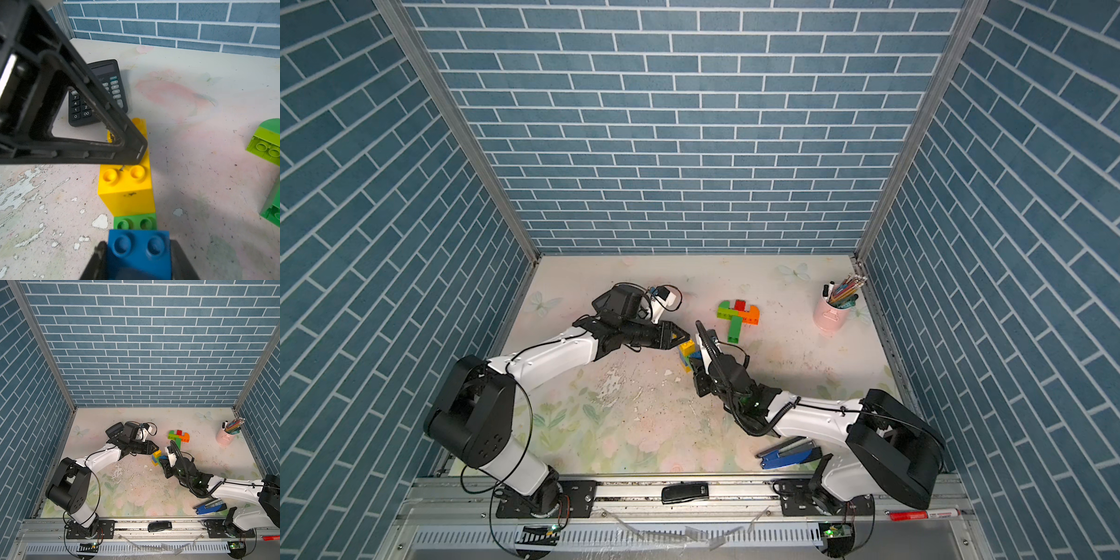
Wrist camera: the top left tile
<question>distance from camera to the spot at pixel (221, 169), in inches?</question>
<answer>10.0 in</answer>
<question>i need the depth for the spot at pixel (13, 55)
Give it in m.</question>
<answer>0.066 m</answer>
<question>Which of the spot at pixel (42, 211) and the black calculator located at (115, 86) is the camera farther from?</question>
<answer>the black calculator located at (115, 86)</answer>
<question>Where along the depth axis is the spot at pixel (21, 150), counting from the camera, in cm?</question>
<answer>7.6 cm</answer>
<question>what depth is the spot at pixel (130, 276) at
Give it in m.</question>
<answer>0.075 m</answer>
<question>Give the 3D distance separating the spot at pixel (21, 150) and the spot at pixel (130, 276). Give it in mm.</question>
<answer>72 mm</answer>
